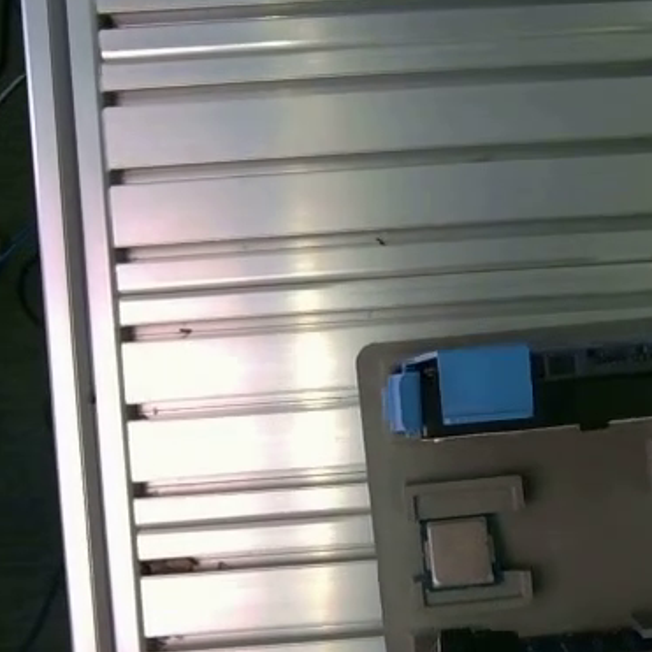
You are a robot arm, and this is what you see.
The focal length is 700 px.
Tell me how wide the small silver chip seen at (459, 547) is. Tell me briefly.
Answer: Something like 1.3in.
